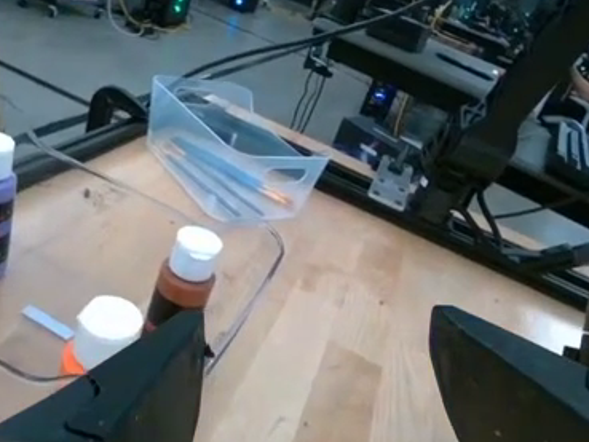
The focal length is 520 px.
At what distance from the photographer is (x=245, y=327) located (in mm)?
401

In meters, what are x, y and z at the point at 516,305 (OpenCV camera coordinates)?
(0.250, 0.096, 0.596)

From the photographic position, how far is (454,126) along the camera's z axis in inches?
24.57

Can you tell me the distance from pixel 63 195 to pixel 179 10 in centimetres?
444.7

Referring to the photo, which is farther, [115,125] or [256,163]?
[115,125]

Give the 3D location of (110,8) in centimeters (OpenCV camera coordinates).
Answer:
(-147.1, -169.8, 408.1)

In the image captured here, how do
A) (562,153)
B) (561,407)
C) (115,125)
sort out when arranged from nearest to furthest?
(561,407) → (115,125) → (562,153)

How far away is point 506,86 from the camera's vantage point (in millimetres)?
559

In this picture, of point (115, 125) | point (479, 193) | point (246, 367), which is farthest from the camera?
point (479, 193)

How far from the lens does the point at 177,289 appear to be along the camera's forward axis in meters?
0.294

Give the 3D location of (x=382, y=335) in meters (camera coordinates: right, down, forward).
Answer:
(0.077, 0.101, 0.457)

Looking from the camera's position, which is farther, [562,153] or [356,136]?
[356,136]

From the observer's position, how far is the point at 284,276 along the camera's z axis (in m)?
0.482

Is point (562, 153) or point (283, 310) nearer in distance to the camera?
point (283, 310)

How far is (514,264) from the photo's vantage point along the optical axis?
2.130 feet

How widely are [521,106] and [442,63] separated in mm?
530

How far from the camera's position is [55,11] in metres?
3.764

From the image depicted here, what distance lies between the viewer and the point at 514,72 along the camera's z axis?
548 mm

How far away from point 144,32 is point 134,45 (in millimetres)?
439

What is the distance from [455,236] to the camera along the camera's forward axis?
25.80 inches

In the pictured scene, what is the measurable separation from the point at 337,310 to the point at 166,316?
20.0cm

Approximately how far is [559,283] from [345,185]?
289mm

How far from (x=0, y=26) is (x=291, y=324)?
3.540 metres
